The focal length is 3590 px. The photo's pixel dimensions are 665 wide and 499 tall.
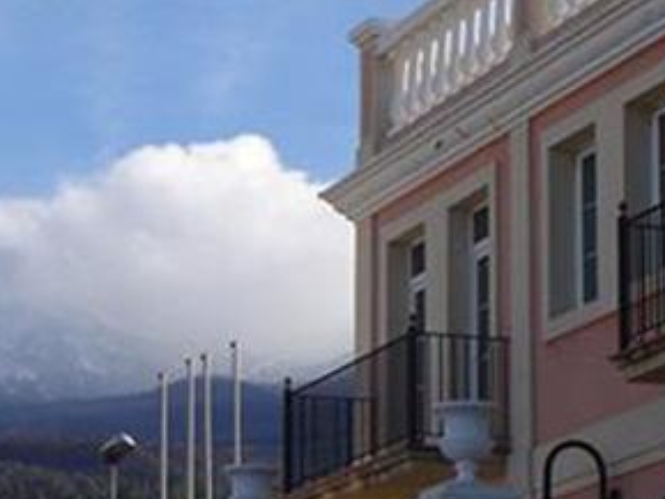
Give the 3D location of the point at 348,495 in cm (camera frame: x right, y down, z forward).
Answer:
(11, 173, 2520)

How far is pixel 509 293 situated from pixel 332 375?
197 centimetres

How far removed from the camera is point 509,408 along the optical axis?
78.4 feet

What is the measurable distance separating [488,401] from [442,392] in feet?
2.51

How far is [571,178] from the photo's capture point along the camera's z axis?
77.1 ft

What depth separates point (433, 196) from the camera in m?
25.6

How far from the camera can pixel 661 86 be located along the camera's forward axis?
2195cm

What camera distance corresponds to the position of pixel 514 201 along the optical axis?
23960mm

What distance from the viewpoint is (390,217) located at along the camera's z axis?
26.4 meters

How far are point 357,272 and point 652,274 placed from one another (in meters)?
6.56

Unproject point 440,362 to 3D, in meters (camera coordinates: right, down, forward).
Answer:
(0.75, 0.78, 24.97)

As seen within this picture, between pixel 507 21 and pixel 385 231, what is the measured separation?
2.62m

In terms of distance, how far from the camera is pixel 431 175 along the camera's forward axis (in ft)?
83.9

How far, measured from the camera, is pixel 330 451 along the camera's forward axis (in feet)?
84.8

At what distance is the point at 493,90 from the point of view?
79.4 feet

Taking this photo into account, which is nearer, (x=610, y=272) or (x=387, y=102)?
(x=610, y=272)

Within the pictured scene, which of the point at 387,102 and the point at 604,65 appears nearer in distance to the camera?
the point at 604,65

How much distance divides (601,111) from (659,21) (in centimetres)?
106

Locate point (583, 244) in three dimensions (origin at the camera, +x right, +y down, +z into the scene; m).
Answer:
(1.62, -0.03, 23.26)

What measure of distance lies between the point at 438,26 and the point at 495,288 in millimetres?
2468

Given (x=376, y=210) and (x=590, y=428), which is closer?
(x=590, y=428)
